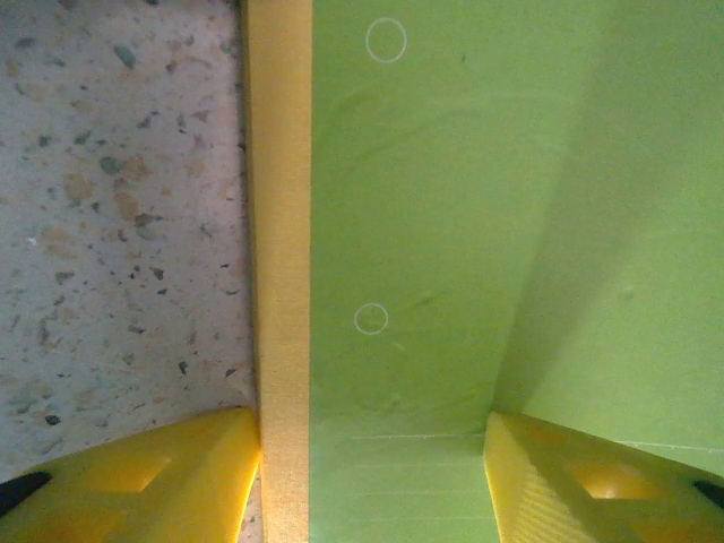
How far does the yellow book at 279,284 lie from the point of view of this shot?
7.8 centimetres
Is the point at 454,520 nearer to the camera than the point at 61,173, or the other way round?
the point at 61,173
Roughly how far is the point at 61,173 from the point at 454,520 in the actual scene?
10.5 centimetres
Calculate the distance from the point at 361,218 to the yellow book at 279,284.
1.8 centimetres
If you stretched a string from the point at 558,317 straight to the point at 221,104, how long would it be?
7.3 centimetres
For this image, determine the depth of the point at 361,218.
7.6 centimetres
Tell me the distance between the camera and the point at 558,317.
8.6 centimetres
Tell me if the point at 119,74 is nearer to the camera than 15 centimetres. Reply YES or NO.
YES
